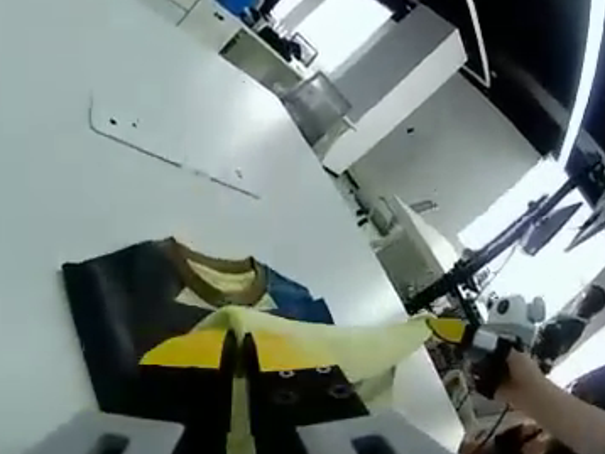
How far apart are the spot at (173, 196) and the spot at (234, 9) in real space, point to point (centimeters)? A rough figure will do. 234
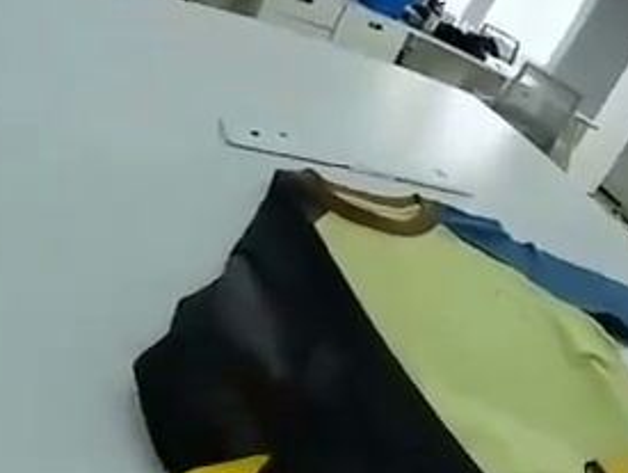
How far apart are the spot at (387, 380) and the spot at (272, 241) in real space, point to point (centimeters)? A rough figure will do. 12
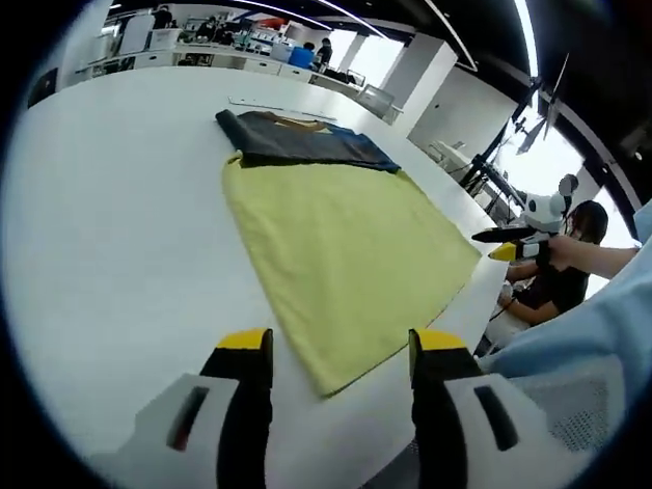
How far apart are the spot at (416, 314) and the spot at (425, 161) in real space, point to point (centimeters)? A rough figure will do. 63
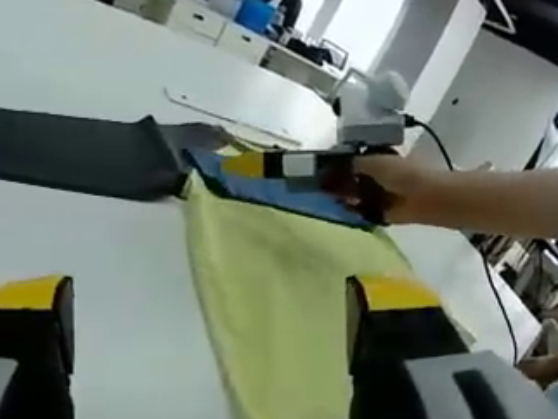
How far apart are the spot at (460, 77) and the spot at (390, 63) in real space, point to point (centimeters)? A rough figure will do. 135
